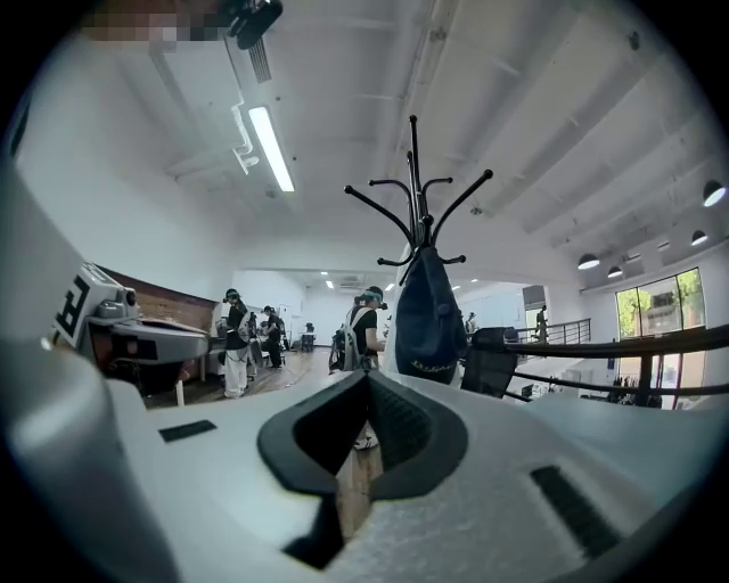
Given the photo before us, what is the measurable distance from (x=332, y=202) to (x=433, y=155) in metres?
1.93

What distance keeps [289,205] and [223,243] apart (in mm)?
1458

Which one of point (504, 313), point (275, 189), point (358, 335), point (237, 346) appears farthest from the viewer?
point (504, 313)

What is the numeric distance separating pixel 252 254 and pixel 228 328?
1658mm

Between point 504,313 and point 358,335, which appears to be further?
point 504,313

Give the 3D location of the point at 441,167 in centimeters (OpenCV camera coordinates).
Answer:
(117.9, -188.4, 225.0)

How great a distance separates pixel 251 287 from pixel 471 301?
5.69m

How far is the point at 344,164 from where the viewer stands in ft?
7.40

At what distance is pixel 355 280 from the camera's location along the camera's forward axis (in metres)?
4.63

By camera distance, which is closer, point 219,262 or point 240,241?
point 219,262

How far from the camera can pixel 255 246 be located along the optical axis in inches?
119.00

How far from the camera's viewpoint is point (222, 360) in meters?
2.28

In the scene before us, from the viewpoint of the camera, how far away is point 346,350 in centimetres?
128.6

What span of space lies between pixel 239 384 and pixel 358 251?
2971mm

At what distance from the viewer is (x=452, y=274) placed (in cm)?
335.5

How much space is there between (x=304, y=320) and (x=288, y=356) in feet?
3.61

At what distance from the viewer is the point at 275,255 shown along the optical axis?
10.033 ft

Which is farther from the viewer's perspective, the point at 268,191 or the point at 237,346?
the point at 268,191

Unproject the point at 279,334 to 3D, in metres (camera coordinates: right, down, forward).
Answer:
(-2.091, 1.119, 3.833)

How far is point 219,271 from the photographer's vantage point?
2539 millimetres

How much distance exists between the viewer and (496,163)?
1.94m

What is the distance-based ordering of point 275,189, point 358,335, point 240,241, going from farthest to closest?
point 240,241
point 275,189
point 358,335

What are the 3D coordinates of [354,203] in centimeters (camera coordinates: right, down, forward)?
(-21.6, -162.4, 309.1)
